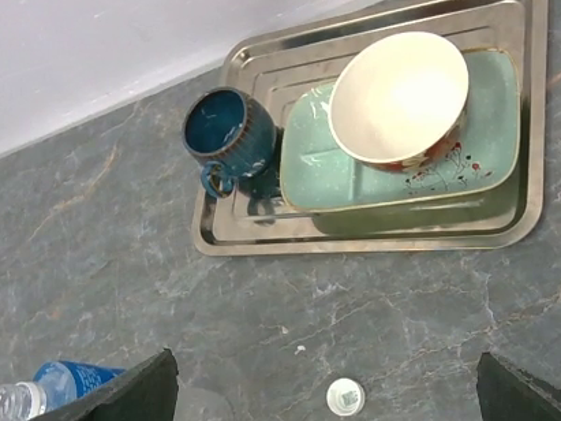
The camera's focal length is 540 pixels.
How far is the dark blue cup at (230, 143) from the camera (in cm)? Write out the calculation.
True size ~ 9.5 cm
Edges: (200, 97), (253, 177)
Size in the image = sqrt((253 - 200)**2 + (177 - 97)**2) = 96 px
Depth = focal length * true size / size in the image = 540 * 9.5 / 96 = 53.4 cm
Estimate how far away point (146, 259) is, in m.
0.601
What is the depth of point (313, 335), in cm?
48.2
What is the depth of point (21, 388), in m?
0.343
